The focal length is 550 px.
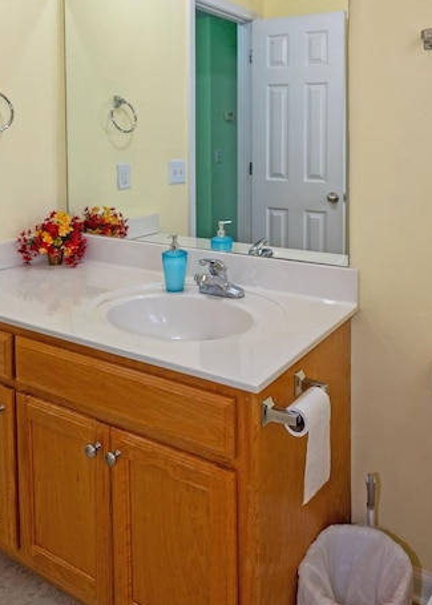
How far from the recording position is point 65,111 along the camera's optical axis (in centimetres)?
209

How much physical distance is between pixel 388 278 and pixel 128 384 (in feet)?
2.41

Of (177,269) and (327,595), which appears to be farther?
(177,269)

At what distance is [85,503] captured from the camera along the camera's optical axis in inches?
59.0

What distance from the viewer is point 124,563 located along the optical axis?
145 cm

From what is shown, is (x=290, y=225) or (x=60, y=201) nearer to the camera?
(x=290, y=225)

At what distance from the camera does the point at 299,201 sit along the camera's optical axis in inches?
63.4

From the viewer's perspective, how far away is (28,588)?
5.86 ft

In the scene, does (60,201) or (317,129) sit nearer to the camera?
(317,129)

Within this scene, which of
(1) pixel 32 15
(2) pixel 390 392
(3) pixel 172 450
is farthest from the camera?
(1) pixel 32 15

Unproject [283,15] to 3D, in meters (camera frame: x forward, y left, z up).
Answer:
(1.49, -0.20, 0.85)

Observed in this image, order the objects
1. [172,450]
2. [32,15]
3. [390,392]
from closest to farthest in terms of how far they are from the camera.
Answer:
[172,450]
[390,392]
[32,15]

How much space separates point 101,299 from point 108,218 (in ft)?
1.69

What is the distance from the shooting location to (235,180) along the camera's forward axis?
1731 millimetres

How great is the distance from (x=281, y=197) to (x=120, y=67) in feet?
2.73

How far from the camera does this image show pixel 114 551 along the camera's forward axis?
1.46 metres

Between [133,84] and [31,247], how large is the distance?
699mm

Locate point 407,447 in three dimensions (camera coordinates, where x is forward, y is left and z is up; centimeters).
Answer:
(157, -53, -38)

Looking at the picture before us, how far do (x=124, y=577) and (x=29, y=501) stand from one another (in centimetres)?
36

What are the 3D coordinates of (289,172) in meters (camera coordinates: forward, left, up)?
(1.60, -0.22, 0.40)

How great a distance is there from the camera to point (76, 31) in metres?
1.99

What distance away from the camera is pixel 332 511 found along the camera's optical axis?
159 centimetres

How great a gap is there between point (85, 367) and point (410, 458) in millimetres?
904
